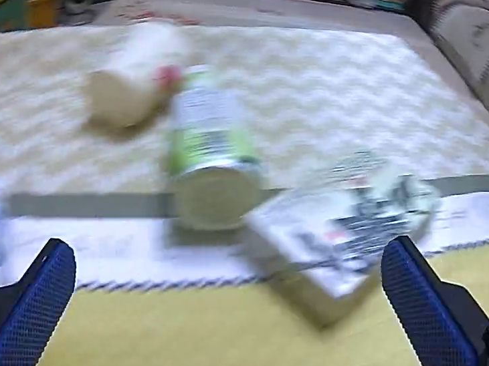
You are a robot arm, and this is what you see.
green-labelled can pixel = 214,156
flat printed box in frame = Yes.
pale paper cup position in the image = 133,83
